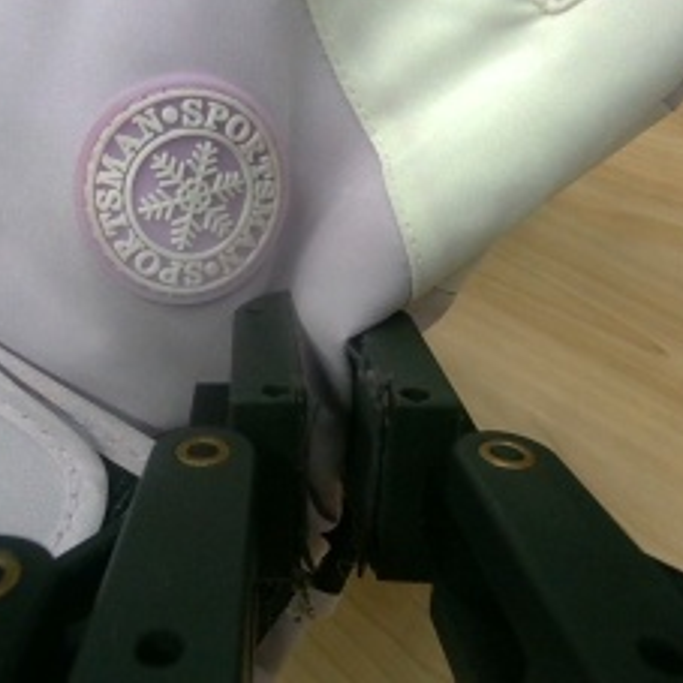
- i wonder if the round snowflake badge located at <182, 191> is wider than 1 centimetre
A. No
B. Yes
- B. Yes
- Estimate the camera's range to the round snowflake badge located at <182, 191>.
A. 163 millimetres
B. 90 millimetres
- B. 90 millimetres
